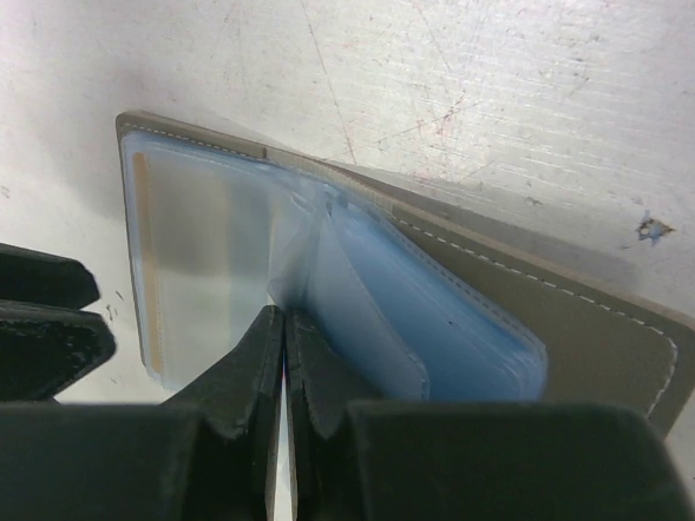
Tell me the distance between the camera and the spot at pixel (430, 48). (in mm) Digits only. 103
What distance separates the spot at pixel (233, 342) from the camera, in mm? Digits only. 168
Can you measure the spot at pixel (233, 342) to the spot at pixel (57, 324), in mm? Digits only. 62
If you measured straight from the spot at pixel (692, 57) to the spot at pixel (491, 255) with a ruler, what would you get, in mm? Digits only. 47
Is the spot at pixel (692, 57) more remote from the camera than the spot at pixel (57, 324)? no
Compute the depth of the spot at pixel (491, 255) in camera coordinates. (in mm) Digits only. 111
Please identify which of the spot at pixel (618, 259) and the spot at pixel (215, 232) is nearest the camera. spot at pixel (618, 259)
